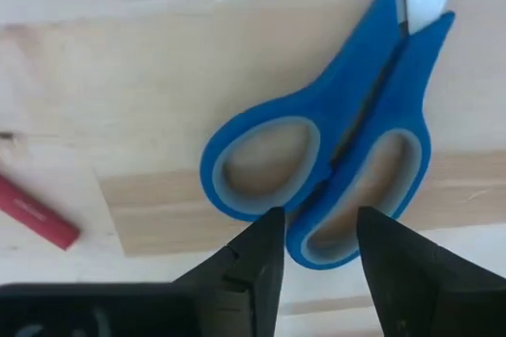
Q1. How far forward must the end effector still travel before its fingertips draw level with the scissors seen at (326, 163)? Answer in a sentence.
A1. The forward offset of the scissors seen at (326, 163) from the gripper's fingertips along the tool axis is 0.4 in.

